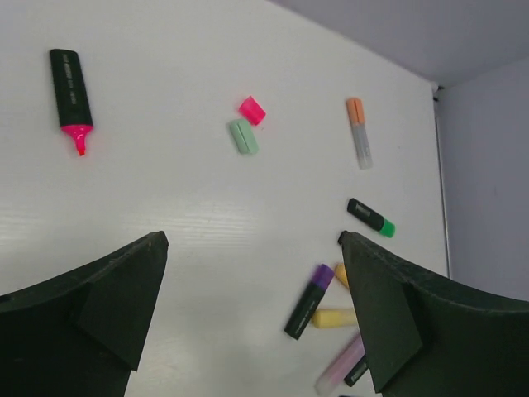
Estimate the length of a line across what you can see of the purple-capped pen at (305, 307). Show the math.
Physical span: about 10.4 cm
Opposite edges: (290, 336), (328, 267)
Span in the image = sqrt((328 - 290)^2 + (336 - 267)^2) = 79 px
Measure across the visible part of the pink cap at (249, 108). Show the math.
Physical span: about 3.2 cm
Opposite edges: (243, 102), (261, 120)
Span in the image = sqrt((261 - 243)^2 + (120 - 102)^2) = 25 px
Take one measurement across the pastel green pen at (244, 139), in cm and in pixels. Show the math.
Physical span: about 4.3 cm
Opposite edges: (237, 120), (250, 154)
Span in the image = sqrt((250 - 237)^2 + (154 - 120)^2) = 36 px
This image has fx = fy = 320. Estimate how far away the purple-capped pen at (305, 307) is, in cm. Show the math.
Depth = focal length * physical span / span in the image = 320 * 10.4 / 79 = 42.1 cm
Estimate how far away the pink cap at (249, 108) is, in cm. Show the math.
Depth = focal length * physical span / span in the image = 320 * 3.2 / 25 = 41.0 cm
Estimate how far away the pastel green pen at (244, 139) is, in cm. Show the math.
Depth = focal length * physical span / span in the image = 320 * 4.3 / 36 = 38.2 cm
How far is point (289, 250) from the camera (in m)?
0.432
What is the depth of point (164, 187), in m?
0.345
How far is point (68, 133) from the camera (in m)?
0.294
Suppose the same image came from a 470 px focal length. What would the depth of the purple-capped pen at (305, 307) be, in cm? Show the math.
Depth = focal length * physical span / span in the image = 470 * 10.4 / 79 = 61.9 cm
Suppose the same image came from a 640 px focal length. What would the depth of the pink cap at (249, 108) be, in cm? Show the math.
Depth = focal length * physical span / span in the image = 640 * 3.2 / 25 = 81.9 cm
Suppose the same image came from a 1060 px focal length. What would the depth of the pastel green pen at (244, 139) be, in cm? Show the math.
Depth = focal length * physical span / span in the image = 1060 * 4.3 / 36 = 126.6 cm
